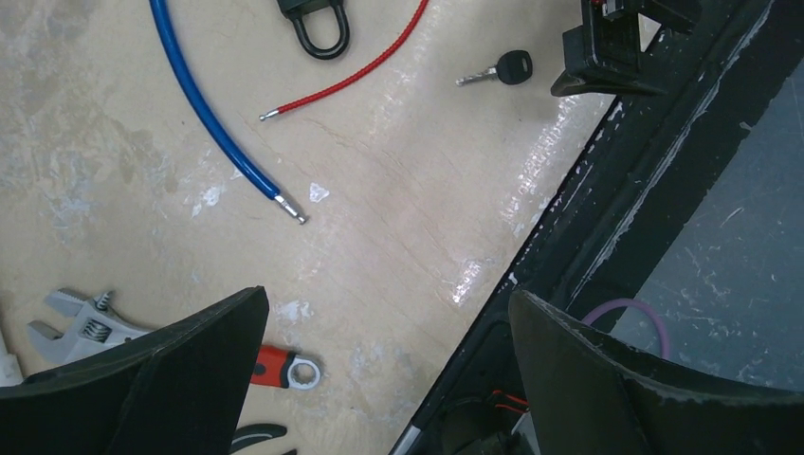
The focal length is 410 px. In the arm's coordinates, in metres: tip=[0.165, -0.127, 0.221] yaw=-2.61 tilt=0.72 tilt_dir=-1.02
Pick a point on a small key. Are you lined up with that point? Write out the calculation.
Small key: pixel (512, 70)
Where the gripper would land if lowered straight down: (398, 229)
Gap right in the image: about 0.094 m
Gap up in the image: about 0.134 m
Image right, in the arm's axes = (cos(yaw), sin(yaw)) = (cos(-2.61), sin(-2.61)) = (-0.862, -0.507)
Image up, in the arm's axes = (-sin(yaw), cos(yaw)) = (0.507, -0.862)
Move = gap right * image right + gap up * image up = 0.094 * (-0.862, -0.507) + 0.134 * (0.507, -0.862) = (-0.013, -0.163) m
Goal = tip + move = (0.165, -0.127) + (-0.013, -0.163) = (0.152, -0.290) m
Length of the move = sqrt((-0.013)^2 + (-0.163)^2) = 0.164 m
Lined up (within 0.02 m)? 0.164 >= 0.02, so no
